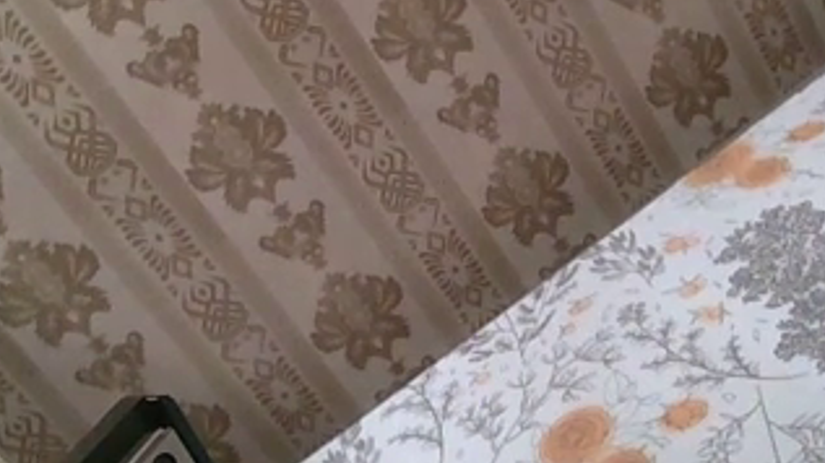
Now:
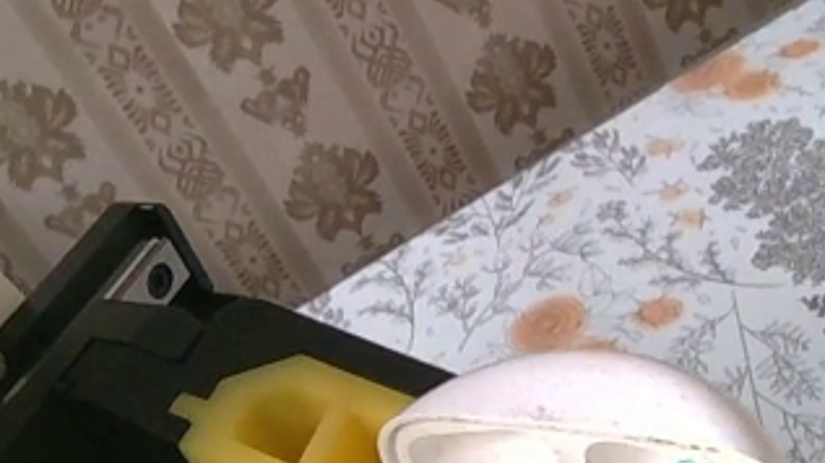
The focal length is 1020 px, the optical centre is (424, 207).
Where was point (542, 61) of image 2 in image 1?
[555, 169]
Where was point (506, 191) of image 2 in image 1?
[527, 303]
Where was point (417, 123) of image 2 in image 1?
[436, 243]
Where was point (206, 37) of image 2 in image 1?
[219, 180]
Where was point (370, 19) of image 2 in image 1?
[379, 146]
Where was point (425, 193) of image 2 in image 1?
[452, 312]
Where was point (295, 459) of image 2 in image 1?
out of view
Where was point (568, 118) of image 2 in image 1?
[588, 223]
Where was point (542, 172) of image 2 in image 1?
[562, 281]
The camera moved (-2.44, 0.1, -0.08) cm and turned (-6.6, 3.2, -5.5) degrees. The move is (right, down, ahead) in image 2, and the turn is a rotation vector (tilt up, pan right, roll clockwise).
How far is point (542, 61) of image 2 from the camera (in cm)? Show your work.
Same point in image 1: (555, 169)
Lens distortion: small
With the camera's turn undone = (555, 169) rotated by (6.6, -3.2, 5.5) degrees = (507, 61)
Shift in x = 507 − 542 = -35 px
Pixels from centre = 507 − 424 = 83 px
Depth = (focal length × move right − pixels from centre × move ahead) ÷ shift = (1020 × (-2.44) − 83 × (-0.08)) ÷ (-35) = (-2488.8 − (-6.64)) ÷ (-35) = -2482.16 ÷ (-35) = 70.9 cm
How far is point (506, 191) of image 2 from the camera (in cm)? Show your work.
Same point in image 1: (527, 303)
Lens distortion: small
With the camera's turn undone = (527, 303) rotated by (6.6, -3.2, 5.5) degrees = (465, 192)
Shift in x = 465 − 506 = -41 px
Pixels from centre = 465 − 424 = 41 px
Depth = (focal length × move right − pixels from centre × move ahead) ÷ shift = (1020 × (-2.44) − 41 × (-0.08)) ÷ (-41) = (-2488.8 − (-3.28)) ÷ (-41) = -2485.52 ÷ (-41) = 60.6 cm
